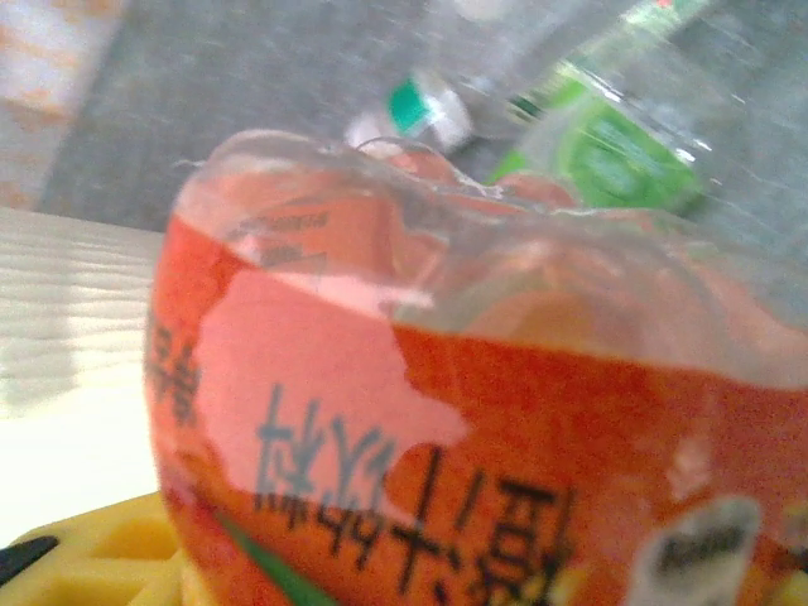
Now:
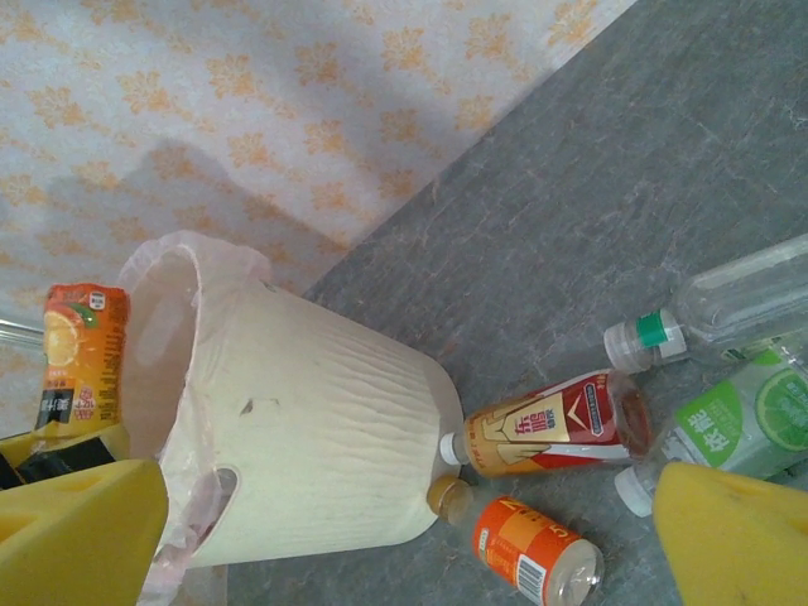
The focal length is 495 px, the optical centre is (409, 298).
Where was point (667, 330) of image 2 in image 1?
[431, 100]
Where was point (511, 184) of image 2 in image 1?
out of view
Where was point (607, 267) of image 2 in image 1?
[363, 40]
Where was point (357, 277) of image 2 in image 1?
[91, 157]
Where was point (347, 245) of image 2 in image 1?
[66, 116]
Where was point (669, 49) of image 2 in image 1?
out of view
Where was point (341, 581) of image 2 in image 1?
hidden
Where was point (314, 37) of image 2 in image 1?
out of view
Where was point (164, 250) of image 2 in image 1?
out of view
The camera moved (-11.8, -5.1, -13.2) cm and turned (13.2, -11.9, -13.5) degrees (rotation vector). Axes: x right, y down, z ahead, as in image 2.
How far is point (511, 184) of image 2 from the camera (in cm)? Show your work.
Match in image 1: out of view, so can't triangulate
Depth ≈ 57.8 cm
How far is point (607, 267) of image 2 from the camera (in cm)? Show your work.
Match in image 1: (363, 40)
Lens distortion: small
With the camera's turn undone = (363, 40) rotated by (-13.2, 11.9, 13.5) degrees = (510, 177)
Disparity in x = 510 − 607 = -97 px
Pixels from centre = 510 − 409 = 101 px
Depth = (focal length × move right − pixels from centre × move ahead) / disparity = (495 × (-11.8) − 101 × (-13.2)) / (-97) = (-5841 − (-1333.2)) / (-97) = -4507.8 / (-97) = 46.5 cm
